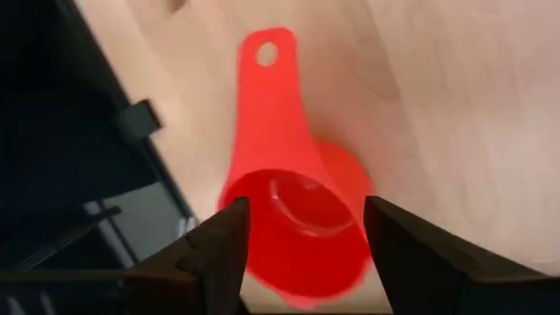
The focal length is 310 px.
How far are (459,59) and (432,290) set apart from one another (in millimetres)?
121

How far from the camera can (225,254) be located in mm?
74

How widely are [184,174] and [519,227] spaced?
23.4cm

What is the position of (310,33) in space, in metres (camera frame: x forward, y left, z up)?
(0.169, -0.017, 0.068)

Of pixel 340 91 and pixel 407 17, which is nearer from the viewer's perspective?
pixel 407 17

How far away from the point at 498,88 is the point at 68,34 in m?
0.31

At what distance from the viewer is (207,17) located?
19.0 centimetres

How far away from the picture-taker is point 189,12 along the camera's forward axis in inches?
7.65

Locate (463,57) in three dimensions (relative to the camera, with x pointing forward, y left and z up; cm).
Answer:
(14.5, -8.7, 4.8)

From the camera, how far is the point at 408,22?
0.15 m

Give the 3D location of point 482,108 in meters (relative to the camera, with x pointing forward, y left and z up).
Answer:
(0.151, -0.099, 0.024)

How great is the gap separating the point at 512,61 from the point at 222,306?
0.514 ft

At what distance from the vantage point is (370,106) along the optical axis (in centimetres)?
17.3

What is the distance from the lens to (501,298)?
49mm

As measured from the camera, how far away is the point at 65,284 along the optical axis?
3.6 cm

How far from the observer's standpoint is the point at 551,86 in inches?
5.36

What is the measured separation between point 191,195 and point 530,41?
24.6 cm

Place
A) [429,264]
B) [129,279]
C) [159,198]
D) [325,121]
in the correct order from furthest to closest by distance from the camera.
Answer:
[159,198]
[325,121]
[429,264]
[129,279]

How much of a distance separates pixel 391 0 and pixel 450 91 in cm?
5.3

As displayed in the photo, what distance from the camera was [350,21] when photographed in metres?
0.16

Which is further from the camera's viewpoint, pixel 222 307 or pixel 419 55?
pixel 419 55

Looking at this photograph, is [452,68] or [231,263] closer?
[231,263]

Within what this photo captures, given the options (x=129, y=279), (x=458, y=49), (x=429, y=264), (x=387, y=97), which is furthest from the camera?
(x=387, y=97)
